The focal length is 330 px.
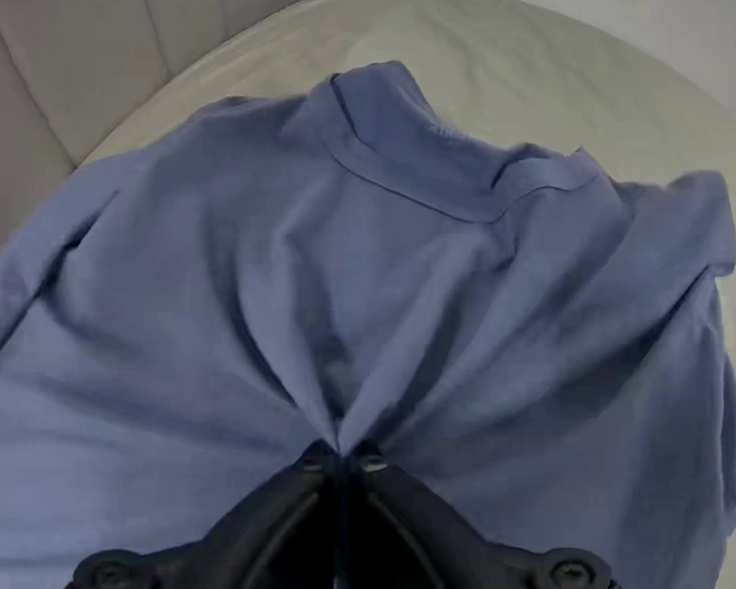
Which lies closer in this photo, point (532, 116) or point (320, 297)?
point (320, 297)

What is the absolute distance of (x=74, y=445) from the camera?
105 millimetres

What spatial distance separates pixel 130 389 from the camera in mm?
116

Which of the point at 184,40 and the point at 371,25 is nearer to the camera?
the point at 184,40

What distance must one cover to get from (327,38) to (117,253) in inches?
14.00

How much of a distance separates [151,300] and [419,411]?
12.7 centimetres

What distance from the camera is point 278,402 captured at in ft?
0.396

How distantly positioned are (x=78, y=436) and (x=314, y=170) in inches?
7.25

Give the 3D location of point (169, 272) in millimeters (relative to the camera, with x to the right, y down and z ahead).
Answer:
(-90, -11, 132)

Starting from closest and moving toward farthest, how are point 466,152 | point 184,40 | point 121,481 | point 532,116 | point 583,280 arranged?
1. point 121,481
2. point 583,280
3. point 466,152
4. point 532,116
5. point 184,40

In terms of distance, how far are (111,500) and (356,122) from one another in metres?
0.233

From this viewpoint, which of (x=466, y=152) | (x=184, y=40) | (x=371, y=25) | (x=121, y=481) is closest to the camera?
(x=121, y=481)

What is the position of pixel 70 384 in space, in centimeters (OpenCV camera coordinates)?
(-14.5, 4.3, 11.1)

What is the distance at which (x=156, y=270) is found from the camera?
0.131 meters

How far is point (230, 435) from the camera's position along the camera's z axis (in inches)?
4.60

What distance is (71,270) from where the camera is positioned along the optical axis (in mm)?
126

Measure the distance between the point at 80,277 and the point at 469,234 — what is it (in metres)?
0.197

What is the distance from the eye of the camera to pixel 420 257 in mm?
146

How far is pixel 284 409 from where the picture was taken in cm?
12.1

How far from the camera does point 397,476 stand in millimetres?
82

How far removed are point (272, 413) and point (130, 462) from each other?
7.4 cm

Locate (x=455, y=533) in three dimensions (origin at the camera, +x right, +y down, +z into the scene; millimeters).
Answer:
(21, 53, 59)

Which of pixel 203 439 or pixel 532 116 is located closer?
pixel 203 439
